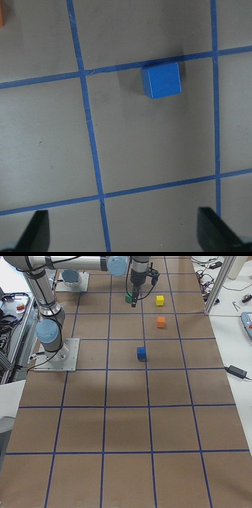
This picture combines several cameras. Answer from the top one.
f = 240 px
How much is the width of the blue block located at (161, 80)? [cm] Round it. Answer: 6 cm
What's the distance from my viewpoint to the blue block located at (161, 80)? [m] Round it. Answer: 0.38 m
